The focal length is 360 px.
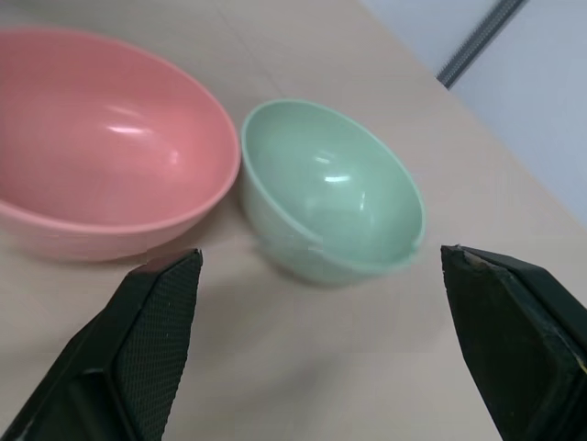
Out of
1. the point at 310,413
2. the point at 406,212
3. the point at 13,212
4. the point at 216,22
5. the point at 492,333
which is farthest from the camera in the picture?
the point at 216,22

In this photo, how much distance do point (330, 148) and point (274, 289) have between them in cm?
12.2

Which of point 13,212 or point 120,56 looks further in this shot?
point 120,56

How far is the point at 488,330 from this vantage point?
0.074m

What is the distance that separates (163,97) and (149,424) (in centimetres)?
20.2

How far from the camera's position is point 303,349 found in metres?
0.196

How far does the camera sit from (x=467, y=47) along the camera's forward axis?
72.0 centimetres

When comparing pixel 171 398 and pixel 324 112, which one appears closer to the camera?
pixel 171 398

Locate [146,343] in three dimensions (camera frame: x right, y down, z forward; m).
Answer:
(-0.026, 0.022, 0.066)

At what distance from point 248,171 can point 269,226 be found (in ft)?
0.106

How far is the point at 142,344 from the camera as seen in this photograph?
6.5 centimetres

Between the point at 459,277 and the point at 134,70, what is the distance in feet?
0.697

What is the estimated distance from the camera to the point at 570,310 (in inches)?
2.50

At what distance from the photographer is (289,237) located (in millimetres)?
193

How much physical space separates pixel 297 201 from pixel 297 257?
6.4 cm

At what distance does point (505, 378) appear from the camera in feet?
0.225

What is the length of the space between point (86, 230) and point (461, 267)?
128mm

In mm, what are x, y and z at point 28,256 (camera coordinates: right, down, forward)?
(-118, 17, 162)

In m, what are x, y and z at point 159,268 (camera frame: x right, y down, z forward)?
(-0.028, 0.010, 0.078)

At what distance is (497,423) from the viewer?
2.91 inches

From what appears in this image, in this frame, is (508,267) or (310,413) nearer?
(508,267)

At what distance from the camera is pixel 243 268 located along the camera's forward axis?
206mm

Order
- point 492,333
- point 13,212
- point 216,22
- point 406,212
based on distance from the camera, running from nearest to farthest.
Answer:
point 492,333
point 13,212
point 406,212
point 216,22
